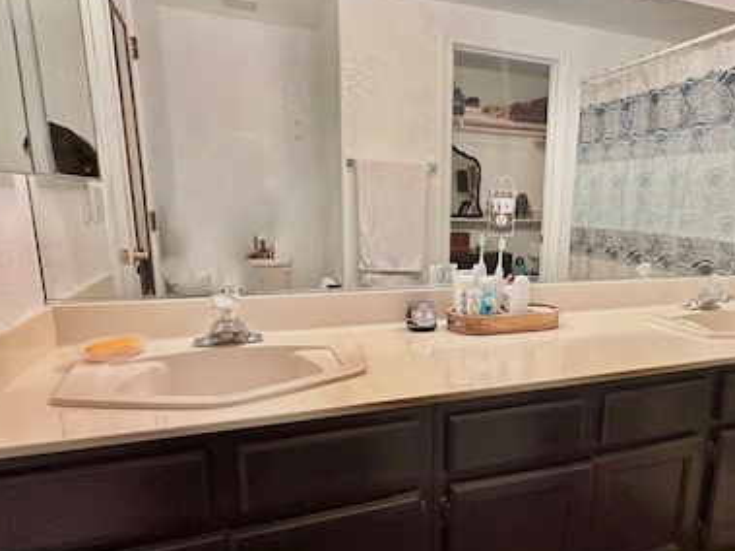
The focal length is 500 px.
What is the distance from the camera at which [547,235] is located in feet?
5.50

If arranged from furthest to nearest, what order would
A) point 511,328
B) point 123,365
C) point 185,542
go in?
1. point 511,328
2. point 123,365
3. point 185,542

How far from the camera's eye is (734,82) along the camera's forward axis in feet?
5.73

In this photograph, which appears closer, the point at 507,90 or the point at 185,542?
the point at 185,542

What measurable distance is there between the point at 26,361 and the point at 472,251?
46.0 inches

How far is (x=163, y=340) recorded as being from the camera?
144 centimetres

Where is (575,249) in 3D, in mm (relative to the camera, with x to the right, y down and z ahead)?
(771, -96, 1719)

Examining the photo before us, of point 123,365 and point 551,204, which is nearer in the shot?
point 123,365

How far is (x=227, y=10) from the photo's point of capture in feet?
4.64

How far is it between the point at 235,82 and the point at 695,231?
1.74 metres

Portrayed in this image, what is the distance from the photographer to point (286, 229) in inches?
58.8

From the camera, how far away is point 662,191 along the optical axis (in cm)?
182

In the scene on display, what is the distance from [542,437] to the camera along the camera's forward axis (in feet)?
3.58

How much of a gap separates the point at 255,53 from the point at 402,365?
2.95 ft

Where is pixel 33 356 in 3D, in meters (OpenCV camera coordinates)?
(-0.72, 0.19, 1.28)

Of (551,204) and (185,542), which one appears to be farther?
(551,204)

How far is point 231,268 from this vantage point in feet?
4.86

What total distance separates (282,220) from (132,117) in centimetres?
42

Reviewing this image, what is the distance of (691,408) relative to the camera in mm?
1182

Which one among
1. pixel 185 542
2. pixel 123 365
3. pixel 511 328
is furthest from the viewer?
pixel 511 328

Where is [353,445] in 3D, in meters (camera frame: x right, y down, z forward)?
(-0.02, 0.35, 1.00)

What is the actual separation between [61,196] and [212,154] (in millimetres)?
357

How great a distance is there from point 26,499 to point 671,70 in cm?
221
